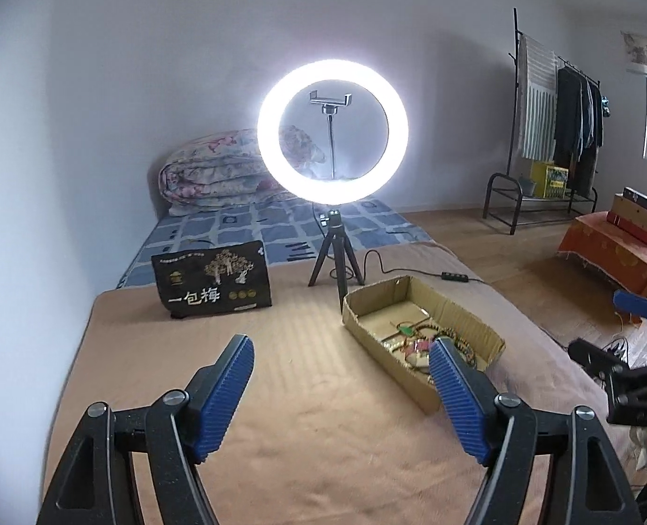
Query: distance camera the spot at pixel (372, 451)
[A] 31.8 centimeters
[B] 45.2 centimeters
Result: A
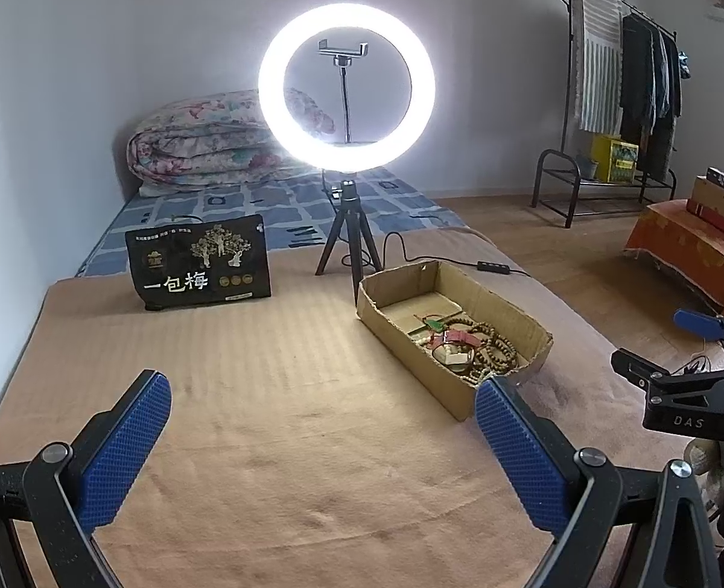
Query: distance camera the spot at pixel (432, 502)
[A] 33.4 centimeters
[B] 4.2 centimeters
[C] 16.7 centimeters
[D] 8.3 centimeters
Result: A
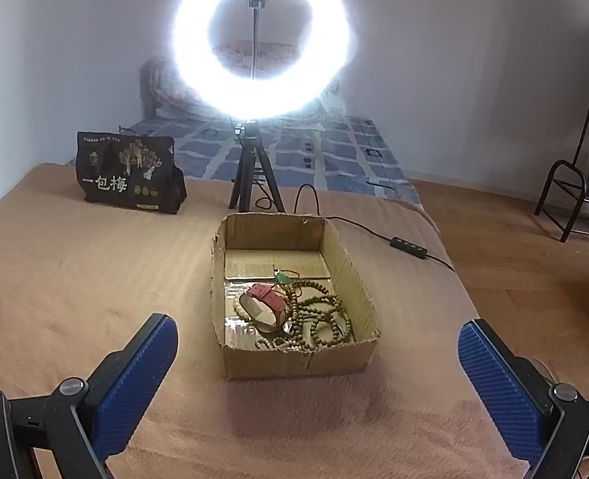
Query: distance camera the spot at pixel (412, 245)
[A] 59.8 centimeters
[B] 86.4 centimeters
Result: A
